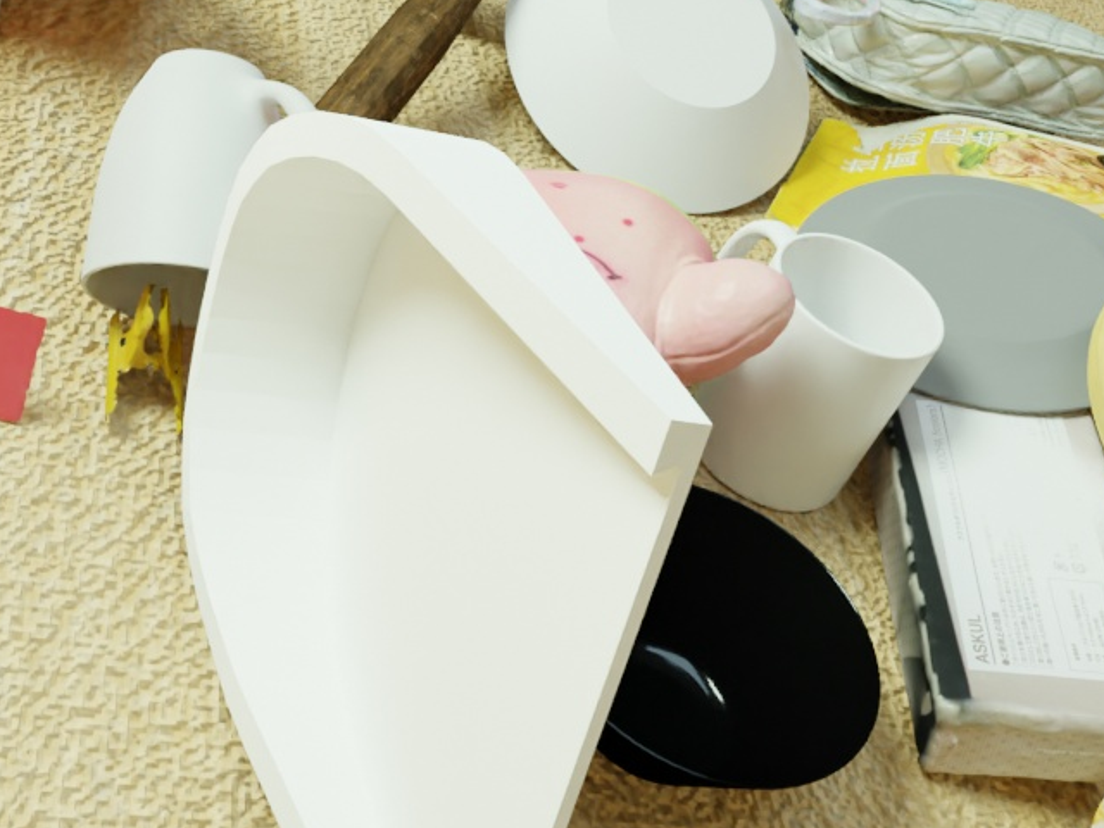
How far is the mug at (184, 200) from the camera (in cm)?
57.7
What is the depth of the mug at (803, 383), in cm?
66.3
